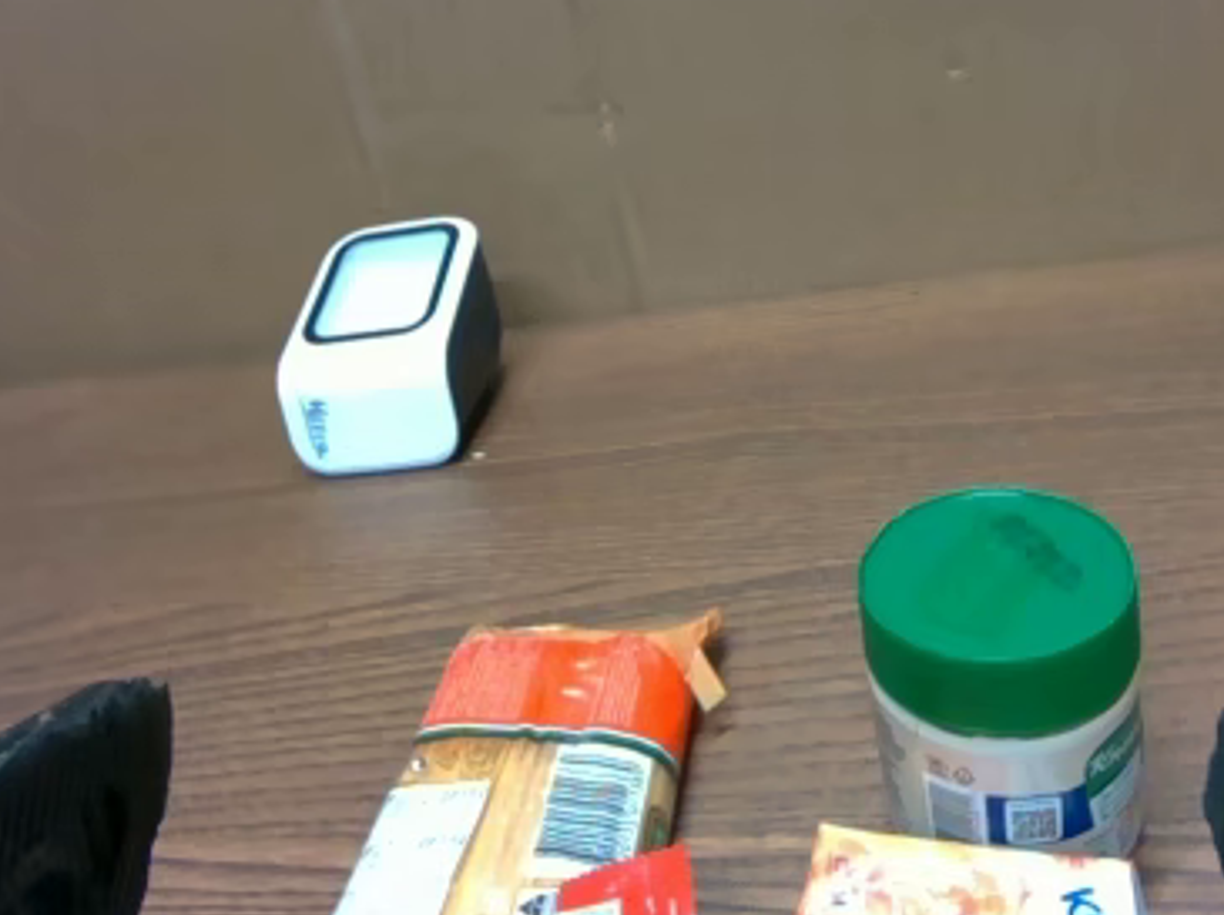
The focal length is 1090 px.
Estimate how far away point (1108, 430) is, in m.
0.452
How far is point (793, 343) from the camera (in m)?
0.584
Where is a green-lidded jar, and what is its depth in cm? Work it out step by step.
Pixel: (997, 568)
Edge pixels: (996, 490), (1005, 842)
Apparent size = sqrt((1005 - 996)**2 + (842 - 490)**2) = 352 px
Actual size ~ 8.4 cm
Depth = focal length * actual size / apparent size = 1090 * 8.4 / 352 = 26.0 cm
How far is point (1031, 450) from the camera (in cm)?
45.0
